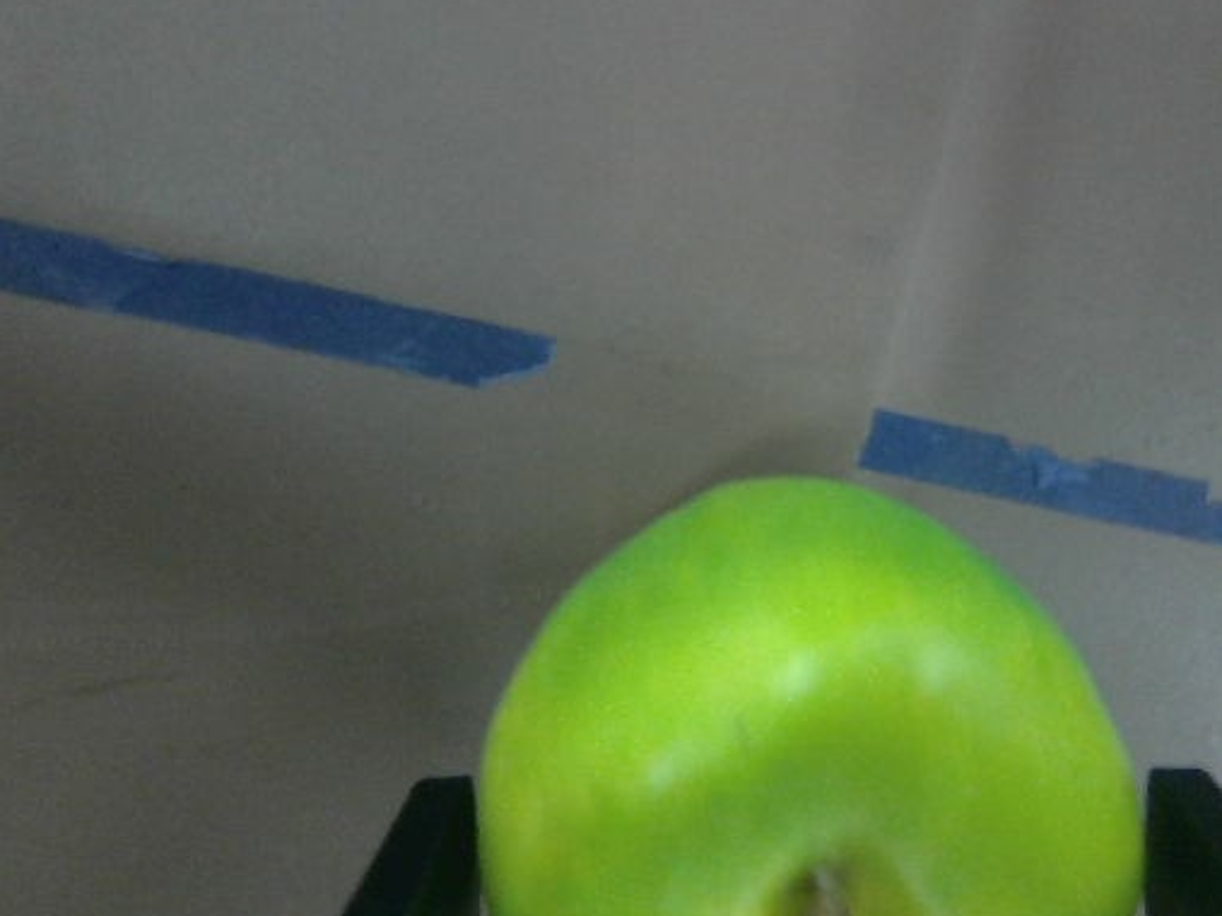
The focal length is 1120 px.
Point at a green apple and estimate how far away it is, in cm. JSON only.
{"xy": [794, 741], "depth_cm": 13.1}
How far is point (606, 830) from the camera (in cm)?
12.9
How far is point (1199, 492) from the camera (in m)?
0.185
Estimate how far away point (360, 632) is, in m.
0.172
